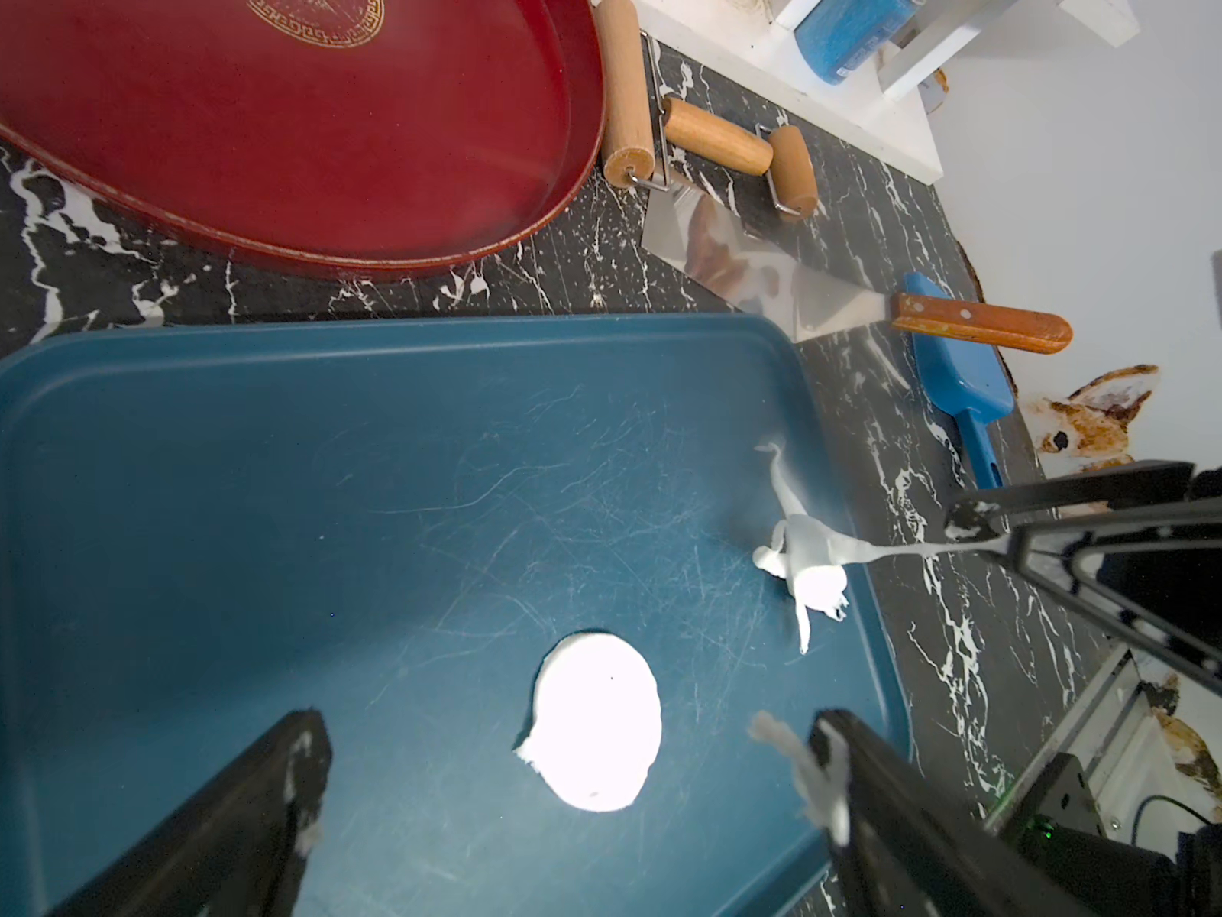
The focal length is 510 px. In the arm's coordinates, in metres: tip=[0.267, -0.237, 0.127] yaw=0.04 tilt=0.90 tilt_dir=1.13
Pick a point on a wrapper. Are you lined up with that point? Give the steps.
Wrapper: pixel (596, 724)
Where the gripper would land if lowered straight down: (422, 681)
Error right in the image ≈ 0.070 m
Error up in the image ≈ -0.018 m
Image right, in the arm's axes = (cos(yaw), sin(yaw)) = (cos(0.04), sin(0.04)) = (0.999, 0.040)
Image up, in the arm's axes = (-sin(yaw), cos(yaw)) = (-0.040, 0.999)
Move = error right × image right + error up × image up = 0.070 × (0.999, 0.040) + (-0.018) × (-0.040, 0.999) = (0.071, -0.015) m
Target = tip + move = (0.267, -0.237) + (0.071, -0.015) = (0.338, -0.252) m
Length of the move = √(0.071² + (-0.015)²) = 0.073 m
Lined up (within 0.02 m)? 0.073 ≥ 0.02, so no
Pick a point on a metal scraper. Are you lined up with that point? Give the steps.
Metal scraper: pixel (751, 263)
Where the gripper would land if lowered straight down: (422, 681)
Error right in the image ≈ 0.204 m
Error up in the image ≈ 0.237 m
Image right, in the arm's axes = (cos(yaw), sin(yaw)) = (cos(0.04), sin(0.04)) = (0.999, 0.040)
Image up, in the arm's axes = (-sin(yaw), cos(yaw)) = (-0.040, 0.999)
Move = error right × image right + error up × image up = 0.204 × (0.999, 0.040) + 0.237 × (-0.040, 0.999) = (0.194, 0.245) m
Target = tip + move = (0.267, -0.237) + (0.194, 0.245) = (0.461, 0.008) m
Length of the move = √(0.194² + 0.245²) = 0.313 m
Lined up (within 0.02 m)? 0.313 ≥ 0.02, so no
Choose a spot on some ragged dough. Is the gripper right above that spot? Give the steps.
Ragged dough: pixel (810, 563)
Where the gripper would land if lowered straight down: (422, 681)
Error right in the image ≈ 0.198 m
Error up in the image ≈ 0.046 m
Image right, in the arm's axes = (cos(yaw), sin(yaw)) = (cos(0.04), sin(0.04)) = (0.999, 0.040)
Image up, in the arm's axes = (-sin(yaw), cos(yaw)) = (-0.040, 0.999)
Move = error right × image right + error up × image up = 0.198 × (0.999, 0.040) + 0.046 × (-0.040, 0.999) = (0.196, 0.054) m
Target = tip + move = (0.267, -0.237) + (0.196, 0.054) = (0.463, -0.183) m
Length of the move = √(0.196² + 0.054²) = 0.203 m
Lined up (within 0.02 m)? 0.203 ≥ 0.02, so no
